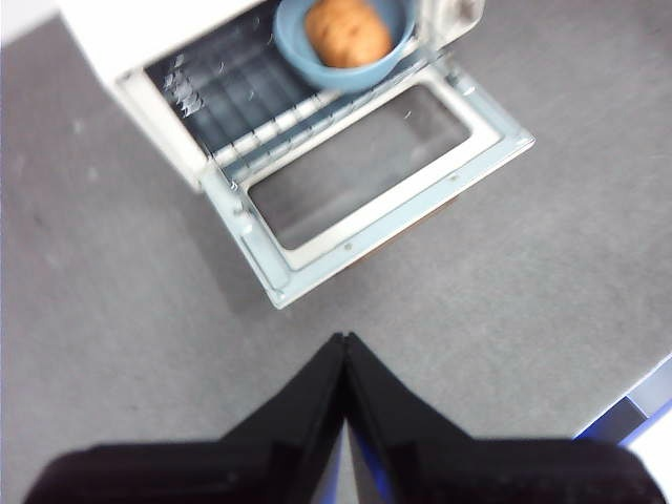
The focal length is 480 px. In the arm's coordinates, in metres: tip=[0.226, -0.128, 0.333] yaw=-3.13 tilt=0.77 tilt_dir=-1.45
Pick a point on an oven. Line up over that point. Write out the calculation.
Oven: pixel (159, 32)
Spot straight below the gripper: (386, 431)
Offset right in the image ≈ -0.142 m
Offset up in the image ≈ 0.258 m
Image right, in the arm's axes = (cos(yaw), sin(yaw)) = (cos(-3.13), sin(-3.13)) = (-1.000, -0.012)
Image up, in the arm's axes = (-sin(yaw), cos(yaw)) = (0.012, -1.000)
Move = offset right * image right + offset up * image up = -0.142 * (-1.000, -0.012) + 0.258 * (0.012, -1.000) = (0.145, -0.256) m
Target = tip + move = (0.226, -0.128) + (0.145, -0.256) = (0.371, -0.384) m
Length of the move = sqrt(0.145^2 + (-0.256)^2) = 0.294 m
Lined up to begin with (within 0.02 m)? 0.294 >= 0.02, so no
